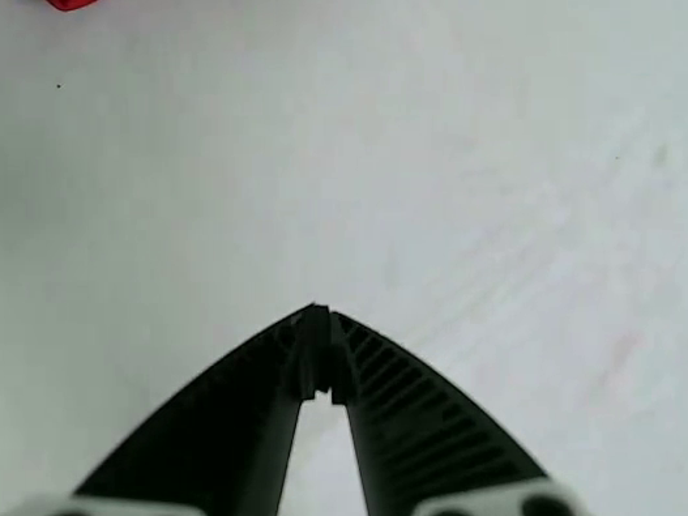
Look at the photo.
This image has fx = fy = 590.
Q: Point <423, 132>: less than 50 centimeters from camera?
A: Yep.
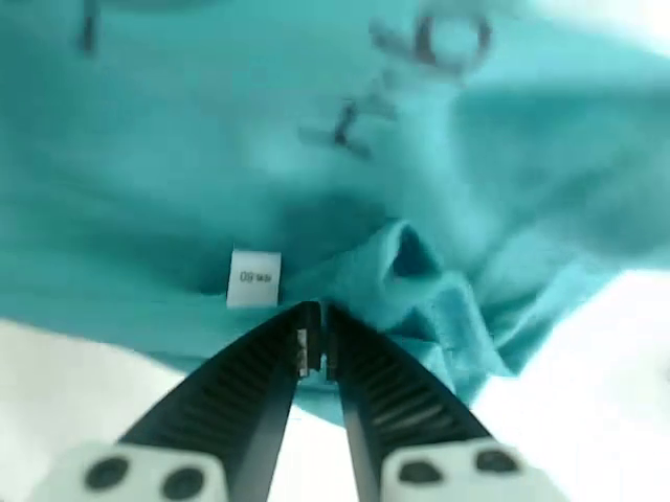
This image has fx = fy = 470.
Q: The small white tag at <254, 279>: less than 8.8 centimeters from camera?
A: Nope.
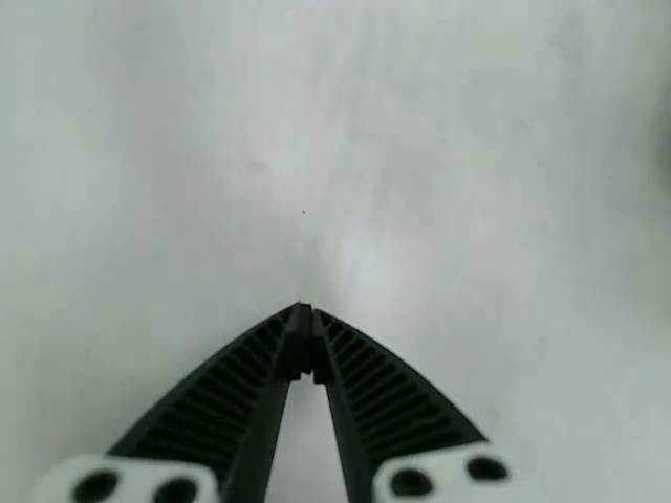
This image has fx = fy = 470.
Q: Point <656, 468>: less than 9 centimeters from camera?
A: Nope.
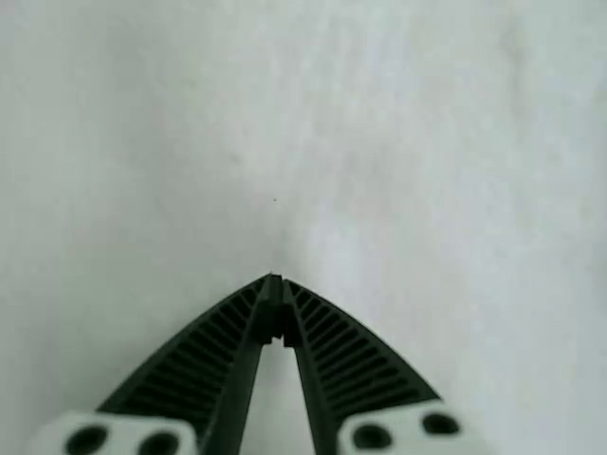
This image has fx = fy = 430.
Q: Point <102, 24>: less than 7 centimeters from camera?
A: Nope.
